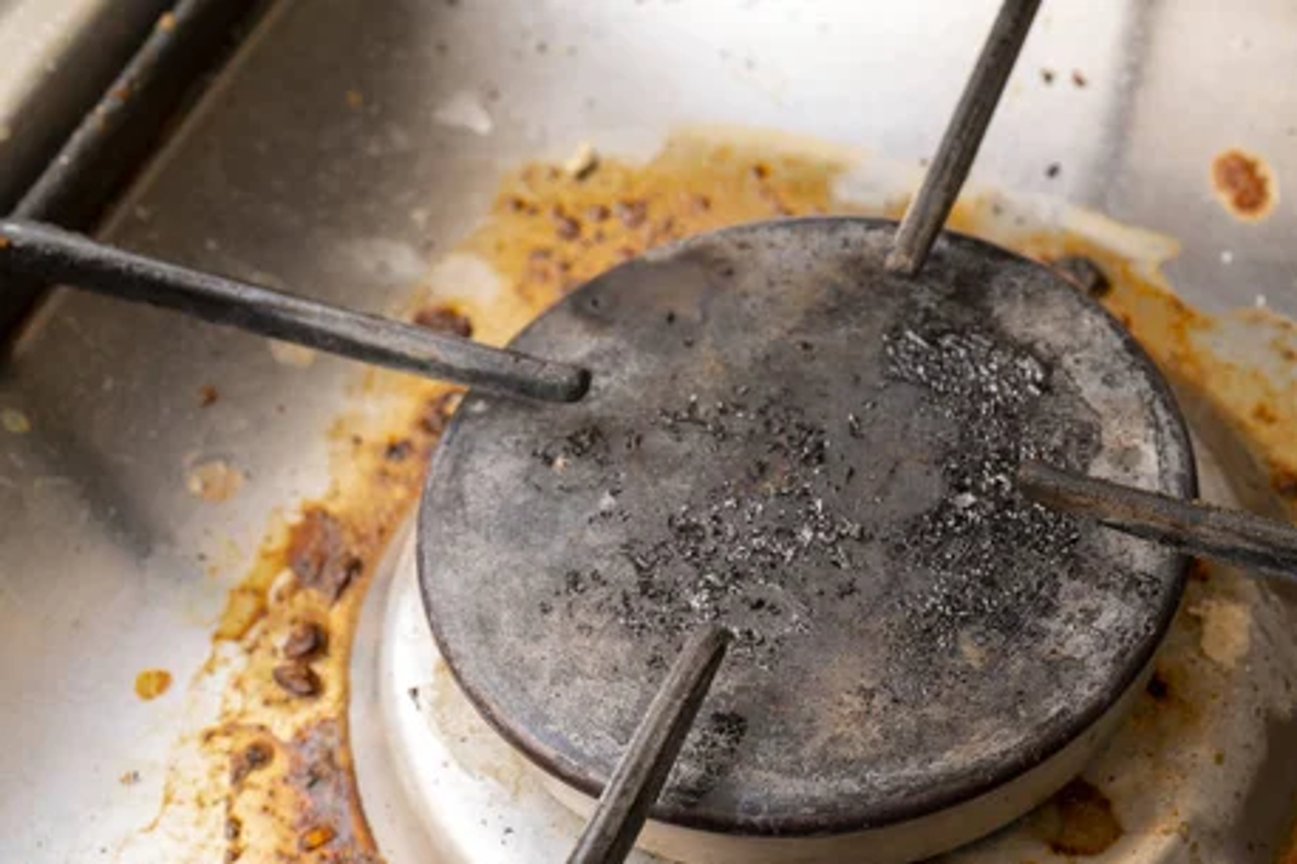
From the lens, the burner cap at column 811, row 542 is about eight inches away.
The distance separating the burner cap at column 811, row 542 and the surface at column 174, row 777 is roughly three inches.
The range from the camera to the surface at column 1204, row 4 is eleven inches.
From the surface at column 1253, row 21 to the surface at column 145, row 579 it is six inches.
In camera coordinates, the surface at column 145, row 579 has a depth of ten inches.
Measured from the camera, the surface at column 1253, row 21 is eleven inches away.
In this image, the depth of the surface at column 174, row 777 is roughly nine inches.
